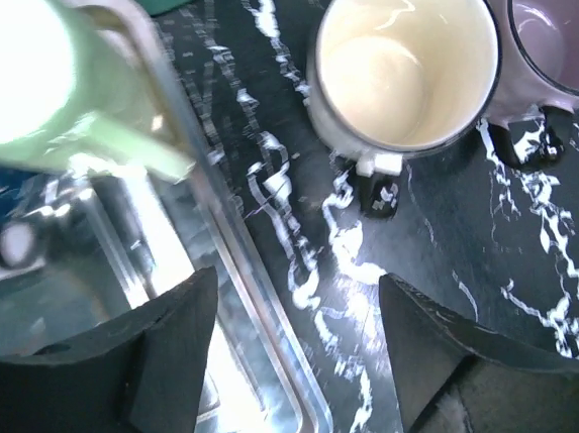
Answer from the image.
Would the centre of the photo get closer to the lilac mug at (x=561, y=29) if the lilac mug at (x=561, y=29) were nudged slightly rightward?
no
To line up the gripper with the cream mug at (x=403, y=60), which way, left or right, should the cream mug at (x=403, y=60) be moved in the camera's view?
left
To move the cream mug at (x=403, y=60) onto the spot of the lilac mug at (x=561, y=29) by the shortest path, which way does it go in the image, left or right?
right
